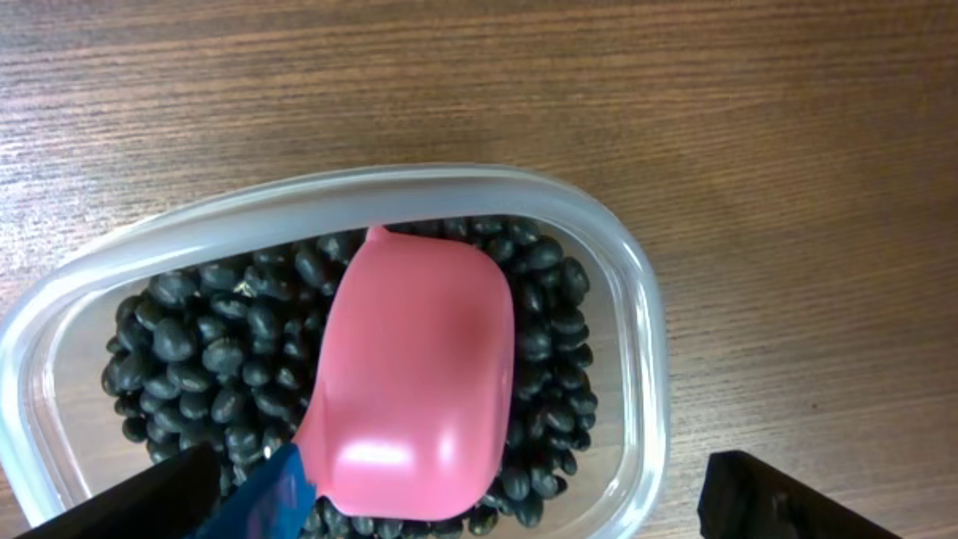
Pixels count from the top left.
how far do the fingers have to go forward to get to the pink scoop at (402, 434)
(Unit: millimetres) About 20 mm
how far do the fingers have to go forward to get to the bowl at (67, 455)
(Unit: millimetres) About 24 mm
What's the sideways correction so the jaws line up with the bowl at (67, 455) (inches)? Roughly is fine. Left 4 in
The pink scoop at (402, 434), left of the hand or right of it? Left
